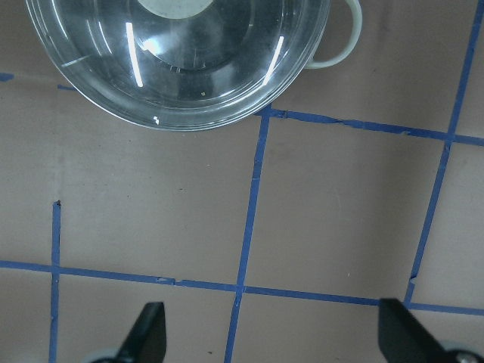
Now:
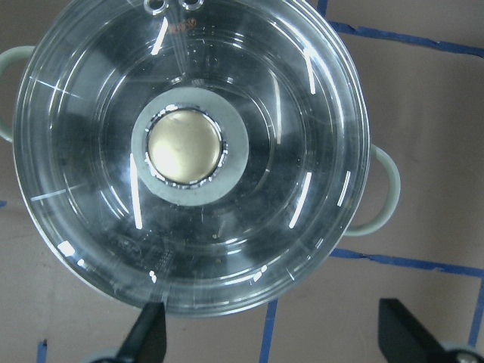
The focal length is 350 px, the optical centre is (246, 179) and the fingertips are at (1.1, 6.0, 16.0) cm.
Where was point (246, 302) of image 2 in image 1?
[230, 119]
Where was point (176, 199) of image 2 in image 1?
[163, 12]
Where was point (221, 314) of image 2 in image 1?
[208, 129]
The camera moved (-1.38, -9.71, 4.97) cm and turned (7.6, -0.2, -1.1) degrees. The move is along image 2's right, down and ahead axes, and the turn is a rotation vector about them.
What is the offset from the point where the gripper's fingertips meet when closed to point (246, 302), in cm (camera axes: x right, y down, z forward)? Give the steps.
Same point in image 1: (230, 119)
Lens distortion: small
With the camera's turn undone = (230, 119) rotated by (-7.6, 0.2, 1.1) degrees = (232, 166)
Disparity in y = 166 - 302 = -136 px
Pixels from centre = 166 - 179 = -13 px
Depth = (focal length · move down - pixels from centre · move ahead) / disparity = (350 · (-9.71) - (-13) · 4.97) / (-136) = (-3398.5 - (-64.61)) / (-136) = -3333.89 / (-136) = 24.5 cm
Right of the camera = (x - centre x) · depth / focal length = (246 - 246) · 24.5 / 350 = 0.0 cm
Down from the camera = (y - centre y) · depth / focal length = (302 - 179) · 24.5 / 350 = 8.6 cm
Offset = (right, down, depth) - fingertips = (0.0, 8.6, 24.5) - (1.1, 6.0, 16.0) = (-1.1, 2.6, 8.5) cm
Would closing now pinch that exact spot? no
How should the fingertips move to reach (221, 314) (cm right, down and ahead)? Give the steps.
Same point in image 1: (208, 129)
Lens distortion: small
With the camera's turn undone = (208, 129) rotated by (-7.6, 0.2, 1.1) degrees = (210, 175)
Disparity in y = 175 - 314 = -139 px
Pixels from centre = 175 - 179 = -4 px
Depth = (focal length · move down - pixels from centre · move ahead) / disparity = (350 · (-9.71) - (-4) · 4.97) / (-139) = (-3398.5 - (-19.88)) / (-139) = -3378.62 / (-139) = 24.3 cm
Right of the camera = (x - centre x) · depth / focal length = (221 - 246) · 24.3 / 350 = -1.7 cm
Down from the camera = (y - centre y) · depth / focal length = (314 - 179) · 24.3 / 350 = 9.4 cm
Offset = (right, down, depth) - fingertips = (-1.7, 9.4, 24.3) - (1.1, 6.0, 16.0) = (-2.8, 3.4, 8.3) cm
Would closing now pinch that exact spot? no
